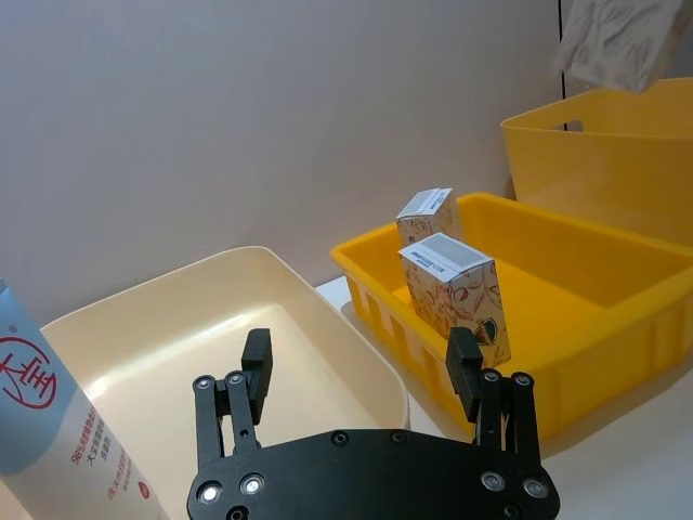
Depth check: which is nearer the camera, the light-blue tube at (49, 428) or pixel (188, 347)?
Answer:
the light-blue tube at (49, 428)
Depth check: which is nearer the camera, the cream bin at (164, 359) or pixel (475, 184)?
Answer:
the cream bin at (164, 359)
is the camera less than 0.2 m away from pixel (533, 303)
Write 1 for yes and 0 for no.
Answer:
0
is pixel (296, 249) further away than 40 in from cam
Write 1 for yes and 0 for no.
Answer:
0
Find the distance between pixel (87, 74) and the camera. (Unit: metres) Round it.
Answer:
I'd estimate 0.37 m.
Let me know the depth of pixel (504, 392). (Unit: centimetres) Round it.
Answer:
About 16 cm.
